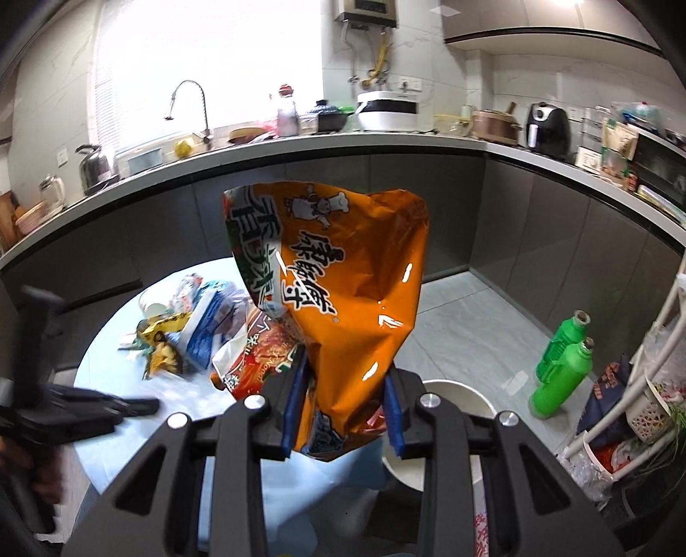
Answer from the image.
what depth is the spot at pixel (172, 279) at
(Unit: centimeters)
About 52.0 cm
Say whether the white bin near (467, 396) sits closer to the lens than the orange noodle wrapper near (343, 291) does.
No
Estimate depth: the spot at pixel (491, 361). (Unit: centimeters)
About 96.2 cm
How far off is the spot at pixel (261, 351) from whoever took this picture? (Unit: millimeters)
About 137 mm
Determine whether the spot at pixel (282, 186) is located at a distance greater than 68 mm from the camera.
Yes
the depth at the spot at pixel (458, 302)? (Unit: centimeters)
About 129.5 cm
